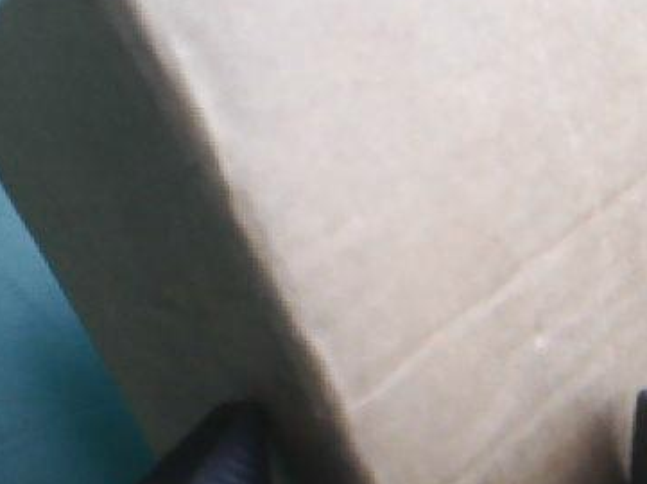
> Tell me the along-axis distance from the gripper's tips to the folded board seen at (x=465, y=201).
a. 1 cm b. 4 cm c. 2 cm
a.
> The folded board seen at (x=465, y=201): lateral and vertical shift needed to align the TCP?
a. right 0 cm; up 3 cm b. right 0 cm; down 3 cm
a.
